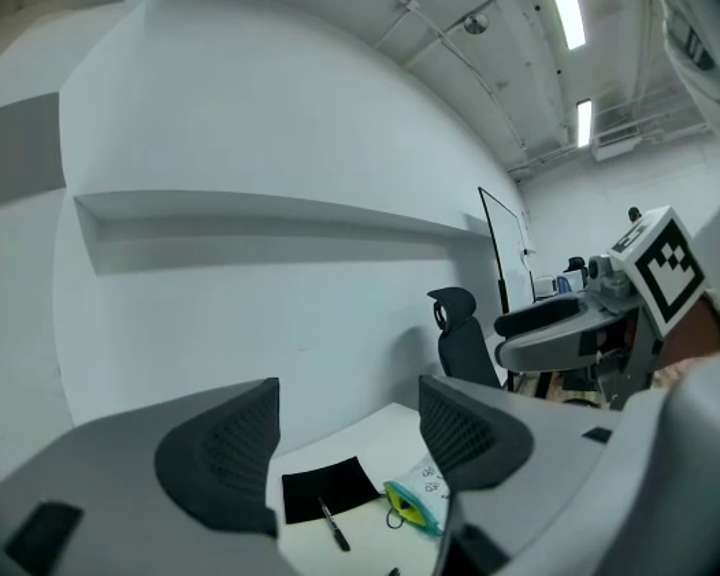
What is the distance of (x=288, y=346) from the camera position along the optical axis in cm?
61.4

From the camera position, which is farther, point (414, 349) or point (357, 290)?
point (414, 349)

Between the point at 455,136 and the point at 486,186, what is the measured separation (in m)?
0.611

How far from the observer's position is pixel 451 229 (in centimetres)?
112.1

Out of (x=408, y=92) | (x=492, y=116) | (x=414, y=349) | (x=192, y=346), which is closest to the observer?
(x=192, y=346)

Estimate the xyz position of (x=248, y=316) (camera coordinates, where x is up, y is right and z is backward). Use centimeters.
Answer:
(-8.6, -32.4, -55.3)

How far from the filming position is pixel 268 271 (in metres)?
0.607

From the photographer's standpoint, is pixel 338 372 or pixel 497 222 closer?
pixel 338 372

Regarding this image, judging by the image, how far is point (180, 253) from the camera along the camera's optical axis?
0.452 m

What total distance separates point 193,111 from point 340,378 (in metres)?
0.956

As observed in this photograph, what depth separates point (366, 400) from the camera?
0.760 meters

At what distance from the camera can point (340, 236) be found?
0.790 metres

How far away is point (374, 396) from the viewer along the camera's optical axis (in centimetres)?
78.7

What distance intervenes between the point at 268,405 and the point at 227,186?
0.523 m

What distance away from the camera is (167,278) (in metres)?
0.427

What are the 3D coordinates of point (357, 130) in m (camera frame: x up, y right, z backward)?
(0.653, -0.003, -0.726)

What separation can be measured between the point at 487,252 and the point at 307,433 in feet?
6.812

